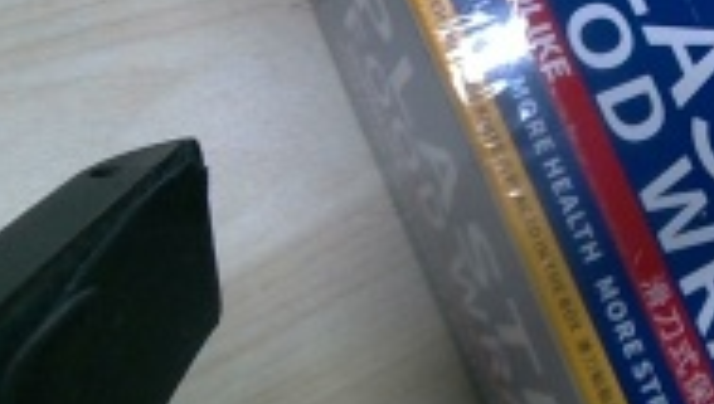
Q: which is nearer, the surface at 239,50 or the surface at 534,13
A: surface at 534,13
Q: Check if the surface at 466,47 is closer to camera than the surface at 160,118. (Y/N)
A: Y.
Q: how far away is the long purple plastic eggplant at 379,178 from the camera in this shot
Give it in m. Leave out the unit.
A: No long purple plastic eggplant in this image.
